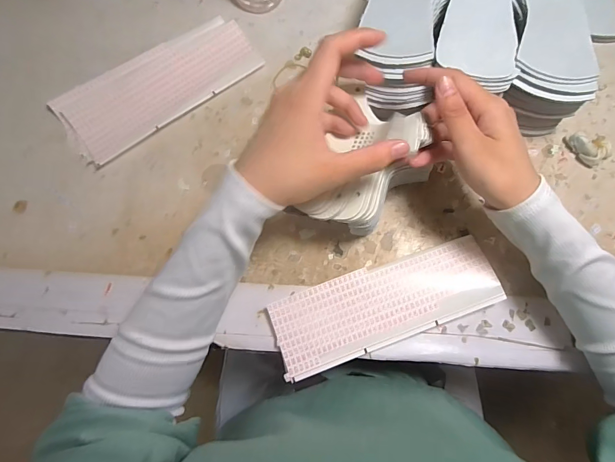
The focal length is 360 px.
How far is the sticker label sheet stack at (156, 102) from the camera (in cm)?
38.9
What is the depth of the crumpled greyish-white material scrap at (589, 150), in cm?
37.3
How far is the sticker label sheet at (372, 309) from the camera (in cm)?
33.4
